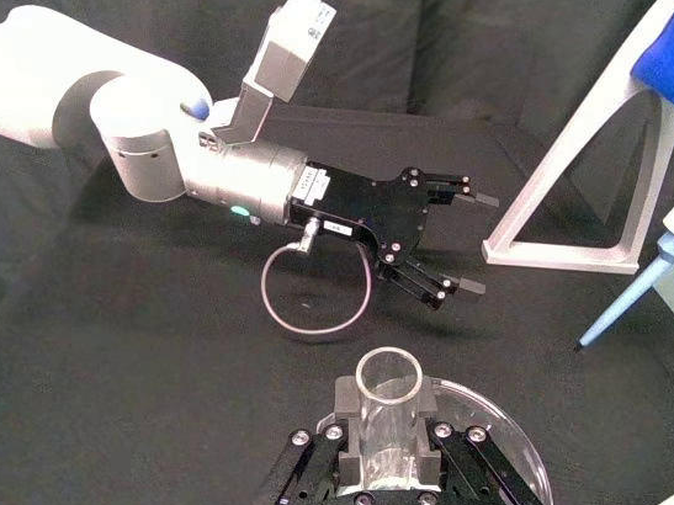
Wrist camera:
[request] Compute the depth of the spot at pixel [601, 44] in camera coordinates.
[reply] ~68.0 cm.
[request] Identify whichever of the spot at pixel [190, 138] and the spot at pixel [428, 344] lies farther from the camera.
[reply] The spot at pixel [428, 344].
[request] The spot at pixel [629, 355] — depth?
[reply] ~42.1 cm.
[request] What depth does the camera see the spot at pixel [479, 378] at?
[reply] ~38.9 cm.
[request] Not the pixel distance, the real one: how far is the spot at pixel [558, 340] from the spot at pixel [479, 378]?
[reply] ~9.4 cm.
